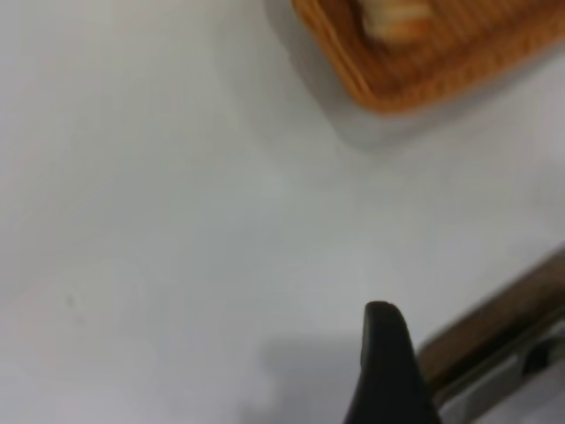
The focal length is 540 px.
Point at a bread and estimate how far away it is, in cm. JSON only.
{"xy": [393, 17], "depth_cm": 44.5}
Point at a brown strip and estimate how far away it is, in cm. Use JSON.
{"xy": [494, 327], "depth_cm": 130.8}
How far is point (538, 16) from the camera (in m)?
0.482
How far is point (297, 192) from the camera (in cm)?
48.2
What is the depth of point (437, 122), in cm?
48.6
